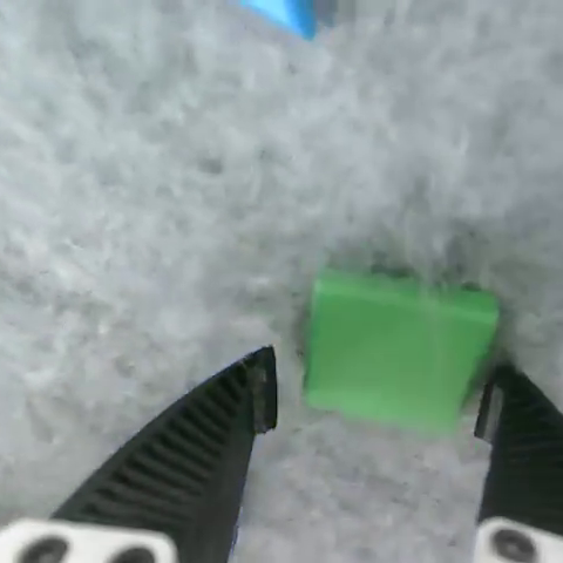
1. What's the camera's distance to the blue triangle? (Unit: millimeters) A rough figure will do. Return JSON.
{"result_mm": 80}
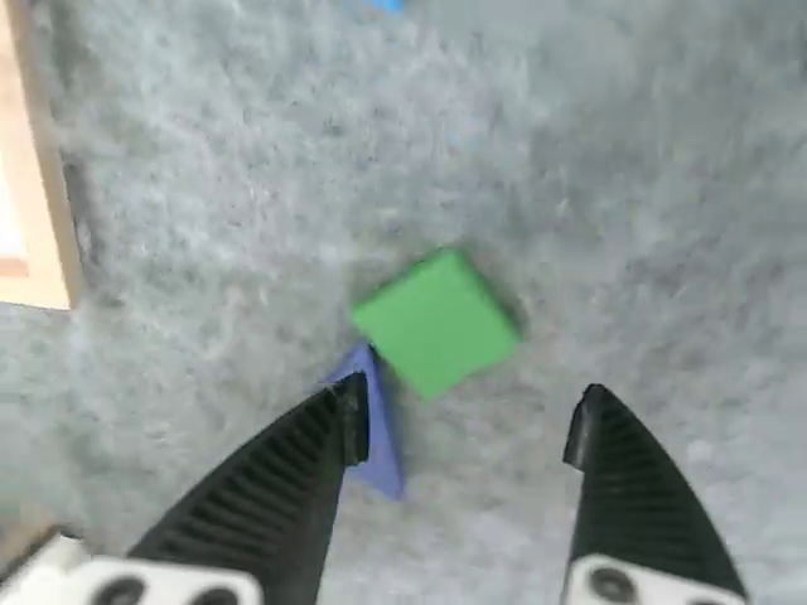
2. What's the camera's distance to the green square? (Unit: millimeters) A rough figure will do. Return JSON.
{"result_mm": 163}
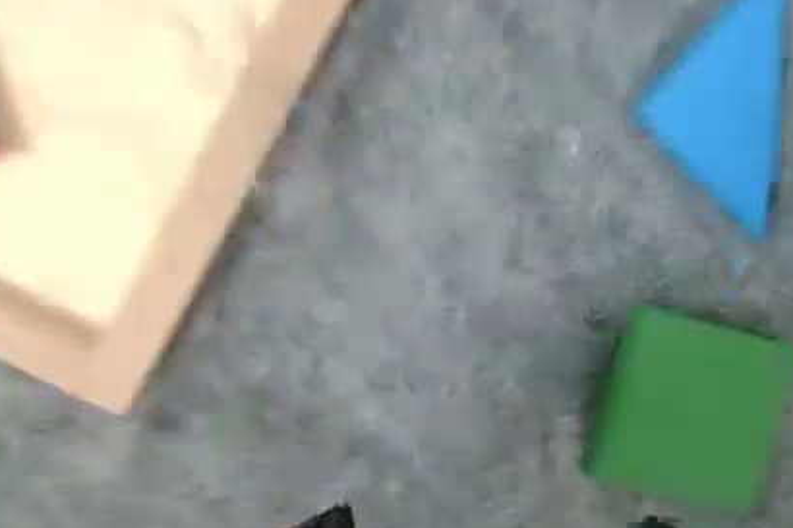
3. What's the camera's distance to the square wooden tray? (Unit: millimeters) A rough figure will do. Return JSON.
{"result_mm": 152}
